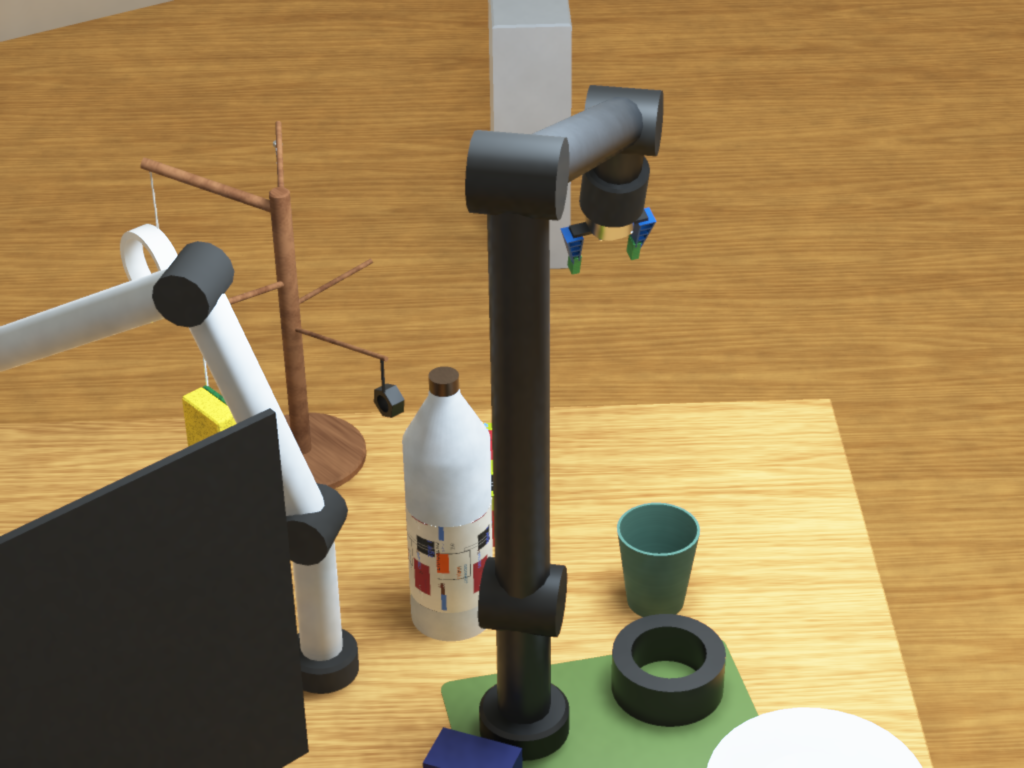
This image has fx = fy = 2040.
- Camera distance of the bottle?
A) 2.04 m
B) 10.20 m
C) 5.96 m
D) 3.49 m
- A)
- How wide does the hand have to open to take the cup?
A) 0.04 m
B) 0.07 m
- B)
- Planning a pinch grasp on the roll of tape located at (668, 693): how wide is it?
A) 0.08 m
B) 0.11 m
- B)
